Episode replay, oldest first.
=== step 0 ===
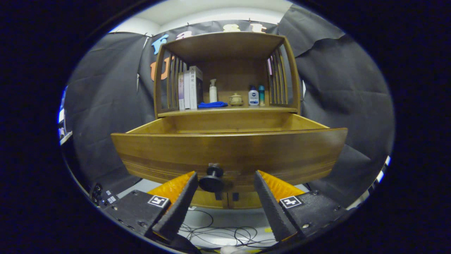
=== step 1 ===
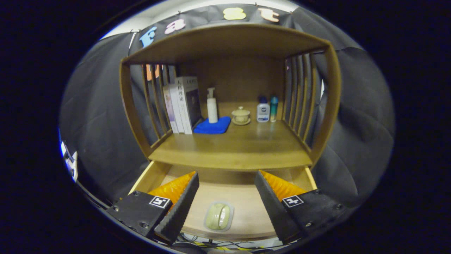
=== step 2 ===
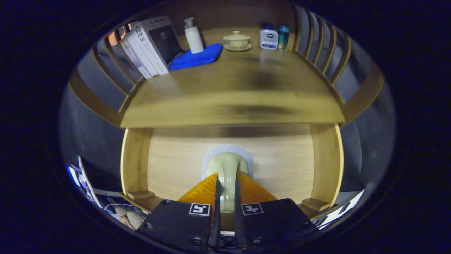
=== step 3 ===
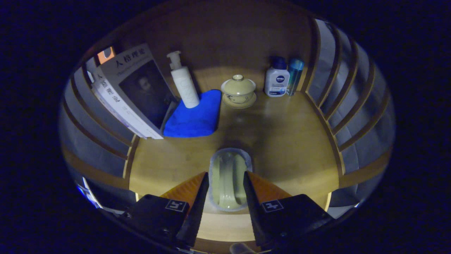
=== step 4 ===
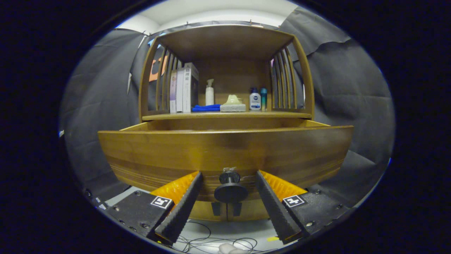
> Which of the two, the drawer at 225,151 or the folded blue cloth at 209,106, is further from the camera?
the folded blue cloth
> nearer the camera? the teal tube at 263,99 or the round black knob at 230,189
the round black knob
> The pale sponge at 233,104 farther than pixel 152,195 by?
0.238 m
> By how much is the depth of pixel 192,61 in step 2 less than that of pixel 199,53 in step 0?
0.237 m
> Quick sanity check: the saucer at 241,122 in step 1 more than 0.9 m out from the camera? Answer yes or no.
no
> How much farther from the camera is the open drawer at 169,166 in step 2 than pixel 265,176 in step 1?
0.133 m
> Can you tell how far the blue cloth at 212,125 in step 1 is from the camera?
0.498 m
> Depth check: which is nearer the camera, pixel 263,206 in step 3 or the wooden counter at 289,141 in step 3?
pixel 263,206 in step 3
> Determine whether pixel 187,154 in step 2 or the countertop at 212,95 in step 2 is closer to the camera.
the countertop at 212,95 in step 2
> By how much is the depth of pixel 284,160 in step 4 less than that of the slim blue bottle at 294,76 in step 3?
0.092 m
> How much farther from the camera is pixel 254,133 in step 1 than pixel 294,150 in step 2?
0.203 m
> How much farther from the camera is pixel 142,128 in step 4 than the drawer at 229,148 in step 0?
0.096 m
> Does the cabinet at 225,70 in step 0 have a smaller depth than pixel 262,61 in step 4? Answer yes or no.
no
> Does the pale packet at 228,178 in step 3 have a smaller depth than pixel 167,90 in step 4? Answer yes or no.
yes
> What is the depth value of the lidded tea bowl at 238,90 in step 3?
0.233 m
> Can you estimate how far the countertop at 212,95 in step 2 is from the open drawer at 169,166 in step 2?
0.231 m
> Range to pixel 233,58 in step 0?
0.608 m
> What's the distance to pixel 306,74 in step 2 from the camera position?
0.204 m
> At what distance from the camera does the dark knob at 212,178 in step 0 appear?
0.136 m
